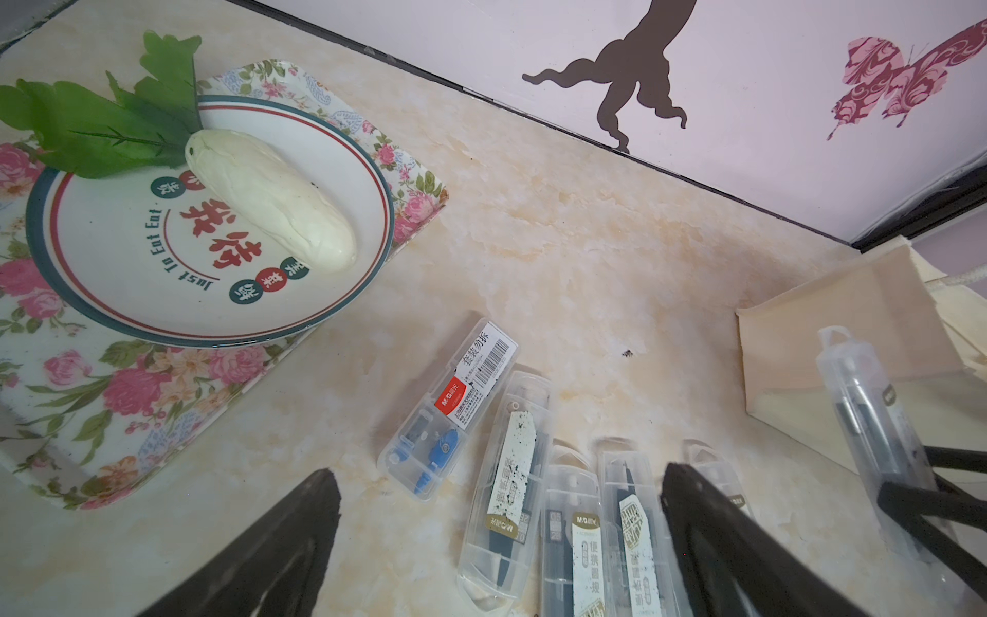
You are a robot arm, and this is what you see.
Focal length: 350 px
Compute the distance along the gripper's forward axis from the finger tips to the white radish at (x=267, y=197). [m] 0.16
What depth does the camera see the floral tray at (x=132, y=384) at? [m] 0.19
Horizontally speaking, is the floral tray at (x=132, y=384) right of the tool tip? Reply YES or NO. NO.
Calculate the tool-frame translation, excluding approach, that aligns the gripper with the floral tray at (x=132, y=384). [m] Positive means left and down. [+0.20, +0.04]
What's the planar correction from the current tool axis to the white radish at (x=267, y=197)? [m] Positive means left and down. [+0.14, -0.04]
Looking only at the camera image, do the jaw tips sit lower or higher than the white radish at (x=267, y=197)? Lower.
